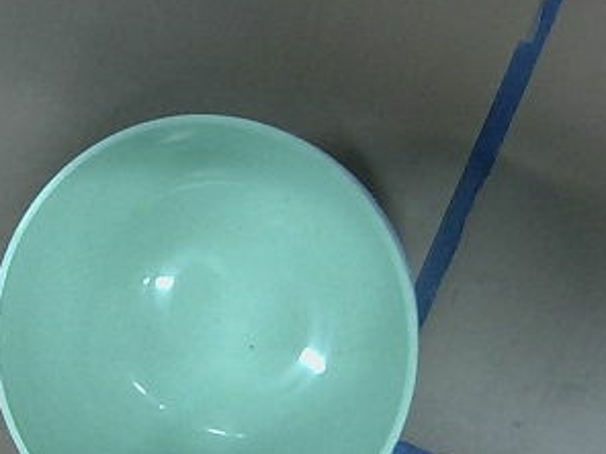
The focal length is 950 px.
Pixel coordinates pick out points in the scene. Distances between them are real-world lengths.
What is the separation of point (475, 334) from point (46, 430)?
0.175m

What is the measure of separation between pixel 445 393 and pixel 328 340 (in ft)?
0.185

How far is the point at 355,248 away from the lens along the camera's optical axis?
1.162ft

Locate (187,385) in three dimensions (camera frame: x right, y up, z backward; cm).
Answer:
(-4.8, -6.5, -39.1)

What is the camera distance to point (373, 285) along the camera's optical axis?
1.157 feet

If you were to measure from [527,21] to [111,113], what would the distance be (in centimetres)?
17.6

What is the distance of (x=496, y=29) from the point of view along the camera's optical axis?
0.384 m

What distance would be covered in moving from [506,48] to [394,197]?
0.076m

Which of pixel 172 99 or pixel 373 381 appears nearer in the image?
pixel 373 381

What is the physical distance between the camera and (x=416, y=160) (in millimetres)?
391

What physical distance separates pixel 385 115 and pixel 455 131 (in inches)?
1.15

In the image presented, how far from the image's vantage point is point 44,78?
1.310ft

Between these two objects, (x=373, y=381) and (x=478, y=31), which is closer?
(x=373, y=381)

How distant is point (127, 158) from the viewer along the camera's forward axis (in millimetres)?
331

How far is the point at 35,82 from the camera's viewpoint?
40.0cm

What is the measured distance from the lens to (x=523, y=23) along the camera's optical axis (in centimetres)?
38.3

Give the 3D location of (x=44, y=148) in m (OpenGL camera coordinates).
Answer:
(-0.110, 0.034, -0.402)

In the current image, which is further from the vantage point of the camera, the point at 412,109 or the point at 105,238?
the point at 412,109

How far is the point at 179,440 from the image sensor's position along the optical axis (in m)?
0.383

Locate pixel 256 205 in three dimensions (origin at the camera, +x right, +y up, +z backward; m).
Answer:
(-0.019, 0.009, -0.381)

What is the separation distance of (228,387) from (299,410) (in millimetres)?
32
